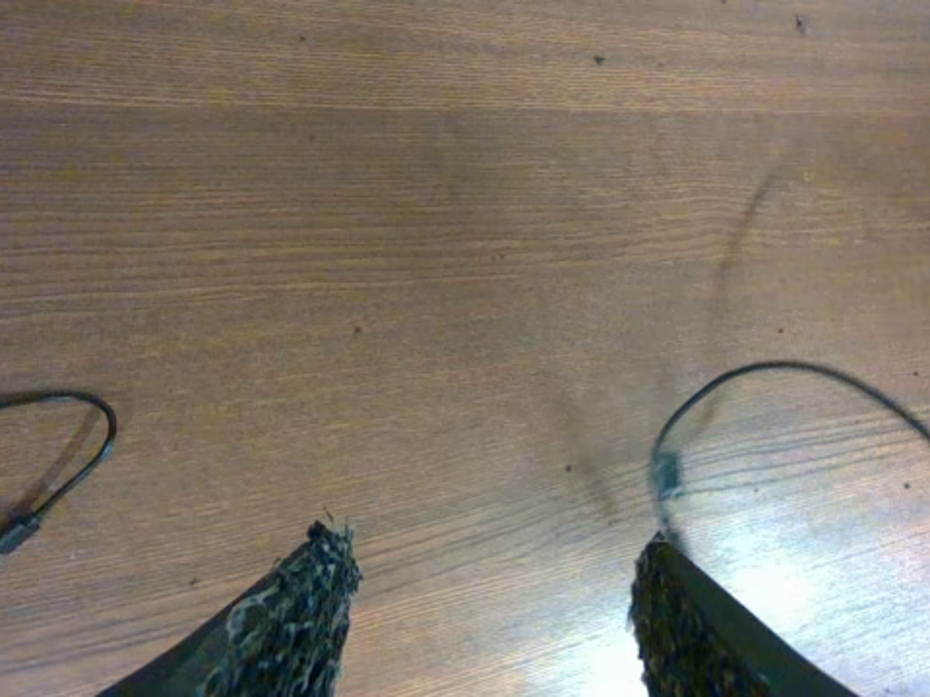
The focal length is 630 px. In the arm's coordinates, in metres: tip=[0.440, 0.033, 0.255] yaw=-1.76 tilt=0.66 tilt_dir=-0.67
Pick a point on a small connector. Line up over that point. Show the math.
Small connector: at (2, 543)
Going straight down, the gripper lands at: (338, 461)
Gap right in the image ≈ -0.149 m
Gap up in the image ≈ -0.036 m
Image right, in the arm's axes = (cos(yaw), sin(yaw)) = (cos(-1.76), sin(-1.76)) = (-0.188, -0.982)
Image up, in the arm's axes = (-sin(yaw), cos(yaw)) = (0.982, -0.188)
Move = gap right × image right + gap up × image up = -0.149 × (-0.188, -0.982) + (-0.036) × (0.982, -0.188) = (-0.007, 0.153) m
New position = tip + move = (0.440, 0.033) + (-0.007, 0.153) = (0.433, 0.186) m
Length of the move = √((-0.007)² + 0.153²) = 0.153 m
Already lined up (within 0.02 m)? 0.153 ≥ 0.02, so no
